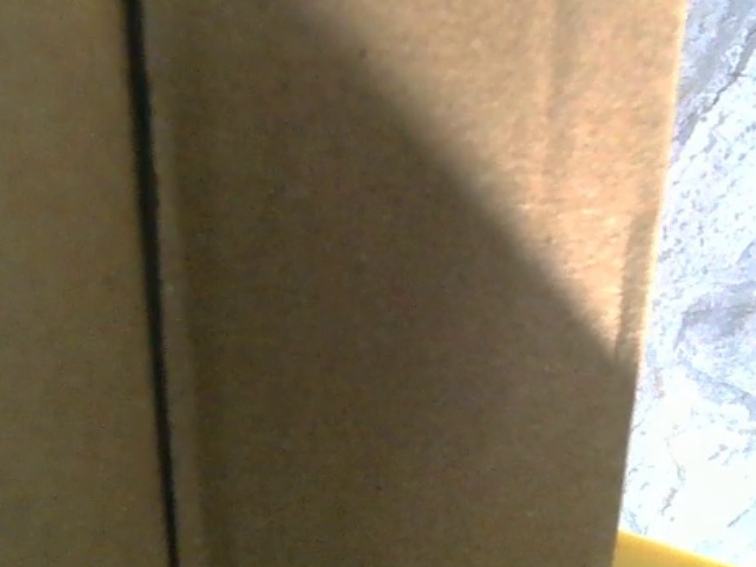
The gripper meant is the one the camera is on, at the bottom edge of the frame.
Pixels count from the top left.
Please state the horizontal and vertical adjustment that aligns the gripper's axis with the cardboard at (413, 110). Give it in cm. Tell me briefly.
Answer: Approximately 0.1 cm right and 6.4 cm up.
Find the depth of the cardboard at (413, 110). Give it in cm. Answer in a sentence.
Answer: I'd estimate 4.7 cm.
